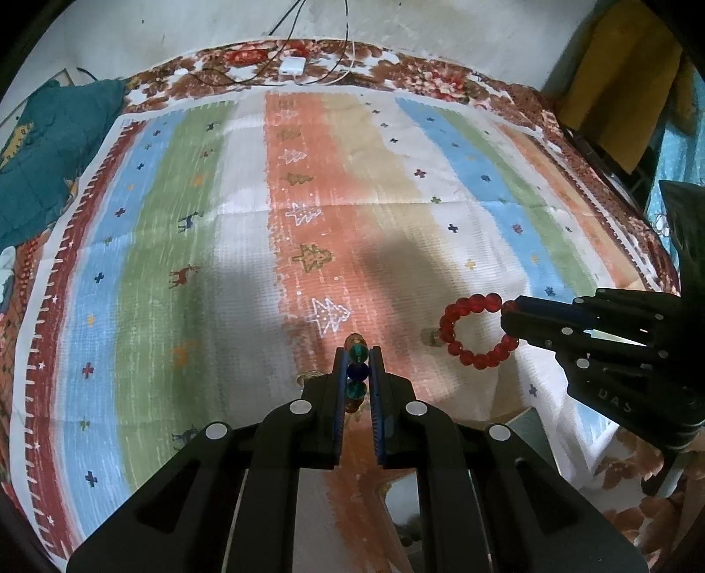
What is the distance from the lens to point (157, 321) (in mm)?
210

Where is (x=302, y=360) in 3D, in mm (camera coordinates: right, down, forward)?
(-47, 59, 225)

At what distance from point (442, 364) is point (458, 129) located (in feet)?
1.855

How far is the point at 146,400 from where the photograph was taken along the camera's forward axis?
0.171 meters

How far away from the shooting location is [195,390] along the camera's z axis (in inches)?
7.45

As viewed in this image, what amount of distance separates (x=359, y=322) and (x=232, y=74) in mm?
757

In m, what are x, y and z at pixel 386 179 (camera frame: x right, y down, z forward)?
(0.042, -0.164, 0.373)

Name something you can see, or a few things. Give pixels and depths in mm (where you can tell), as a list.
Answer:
- white charger (294, 65): 562 mm
- multicoloured bead bracelet (357, 373)
- teal cloth (48, 146)
- striped mat (247, 246): 272 mm

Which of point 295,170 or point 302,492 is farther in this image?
point 295,170

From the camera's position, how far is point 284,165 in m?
0.352

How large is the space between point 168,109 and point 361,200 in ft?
1.824

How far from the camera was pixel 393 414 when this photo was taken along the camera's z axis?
0.076 metres

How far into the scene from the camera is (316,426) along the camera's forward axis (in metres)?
0.071

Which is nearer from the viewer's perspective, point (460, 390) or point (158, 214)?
point (460, 390)

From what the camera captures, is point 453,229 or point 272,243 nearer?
point 272,243

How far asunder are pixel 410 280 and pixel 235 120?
43.6 centimetres

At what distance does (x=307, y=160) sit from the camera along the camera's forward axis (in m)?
0.367

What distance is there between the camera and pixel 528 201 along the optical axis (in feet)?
1.438
